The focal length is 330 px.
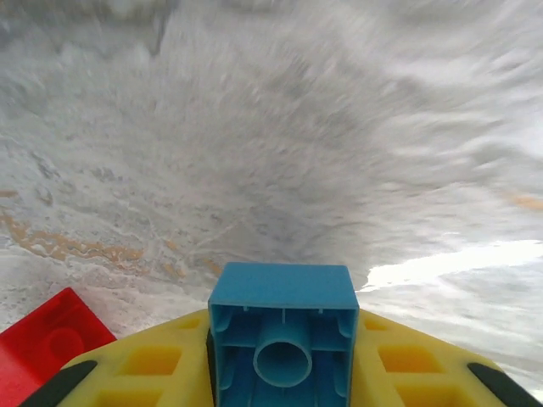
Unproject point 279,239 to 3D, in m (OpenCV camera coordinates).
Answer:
(0.001, 0.012, 0.114)

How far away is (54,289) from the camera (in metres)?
0.124

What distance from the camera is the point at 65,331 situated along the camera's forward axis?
4.29 inches

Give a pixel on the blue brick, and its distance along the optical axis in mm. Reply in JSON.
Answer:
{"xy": [282, 339], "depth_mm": 70}

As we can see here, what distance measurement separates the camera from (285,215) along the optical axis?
11.2 centimetres

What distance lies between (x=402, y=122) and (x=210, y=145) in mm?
61

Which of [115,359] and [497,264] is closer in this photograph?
[115,359]

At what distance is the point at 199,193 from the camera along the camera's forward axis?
0.368 feet

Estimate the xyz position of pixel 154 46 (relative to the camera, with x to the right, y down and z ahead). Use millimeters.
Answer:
(-37, -49, 102)

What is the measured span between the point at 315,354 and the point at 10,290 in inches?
4.69

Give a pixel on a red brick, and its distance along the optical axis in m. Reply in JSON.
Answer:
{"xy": [42, 343], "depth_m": 0.100}

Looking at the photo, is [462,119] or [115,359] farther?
[462,119]

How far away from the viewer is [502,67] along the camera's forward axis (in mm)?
98

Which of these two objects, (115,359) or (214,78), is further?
(214,78)

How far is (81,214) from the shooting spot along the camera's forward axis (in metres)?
0.117

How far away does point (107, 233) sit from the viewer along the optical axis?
118 mm

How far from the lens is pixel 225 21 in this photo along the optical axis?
0.100m

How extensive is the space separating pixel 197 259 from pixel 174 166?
0.110 feet

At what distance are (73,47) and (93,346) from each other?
100 mm
